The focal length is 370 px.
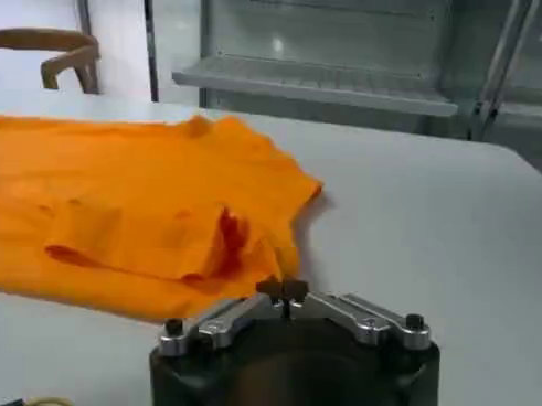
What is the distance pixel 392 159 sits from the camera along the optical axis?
0.503 metres

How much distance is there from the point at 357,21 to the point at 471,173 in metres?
1.064

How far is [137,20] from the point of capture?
1.718 meters

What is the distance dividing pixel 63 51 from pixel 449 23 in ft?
5.290

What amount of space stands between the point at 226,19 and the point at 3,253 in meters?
1.377

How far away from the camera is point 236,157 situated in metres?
0.452

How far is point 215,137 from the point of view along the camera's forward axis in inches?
20.08

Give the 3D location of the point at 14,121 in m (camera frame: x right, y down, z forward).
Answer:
(-0.347, -0.110, 0.495)

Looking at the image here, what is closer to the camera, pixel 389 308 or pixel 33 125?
pixel 389 308

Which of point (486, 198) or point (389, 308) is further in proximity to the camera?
point (486, 198)

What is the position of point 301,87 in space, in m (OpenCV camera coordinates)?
(0.096, -0.359, 1.148)

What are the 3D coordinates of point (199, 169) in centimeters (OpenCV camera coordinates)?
(-8.1, -3.8, 41.7)

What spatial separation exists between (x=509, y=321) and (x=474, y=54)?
1.059 meters

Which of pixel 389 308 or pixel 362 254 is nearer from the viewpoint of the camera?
pixel 389 308

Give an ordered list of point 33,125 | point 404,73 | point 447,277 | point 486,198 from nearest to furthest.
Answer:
point 447,277, point 486,198, point 33,125, point 404,73

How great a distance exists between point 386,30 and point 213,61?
647 mm

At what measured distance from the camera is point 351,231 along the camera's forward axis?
1.104 feet

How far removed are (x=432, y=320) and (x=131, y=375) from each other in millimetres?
192

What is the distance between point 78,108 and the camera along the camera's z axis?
1.961ft

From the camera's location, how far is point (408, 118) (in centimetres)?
143.3

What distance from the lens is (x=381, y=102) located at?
1.116 metres

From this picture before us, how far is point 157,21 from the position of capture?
41.76 inches

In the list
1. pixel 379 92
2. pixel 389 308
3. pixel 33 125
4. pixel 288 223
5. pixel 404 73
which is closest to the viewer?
pixel 389 308
